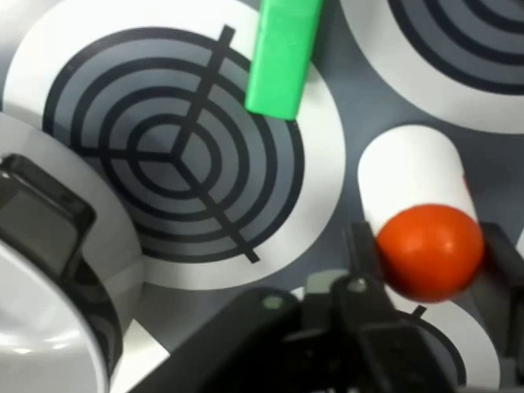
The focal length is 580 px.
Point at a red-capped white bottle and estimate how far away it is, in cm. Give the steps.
Position in the image: (410, 175)
Edges: (371, 227), (471, 198)
Span in pixels = √((471 − 371)² + (227 − 198)²) = 104 px
Actual span ≈ 3.0 cm
Distance from the camera = focal length × actual span ÷ span in pixels = 580 × 3.0 ÷ 104 = 16.7 cm
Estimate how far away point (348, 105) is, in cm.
18.6
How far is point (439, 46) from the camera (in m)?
0.174
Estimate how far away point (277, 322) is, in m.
0.112
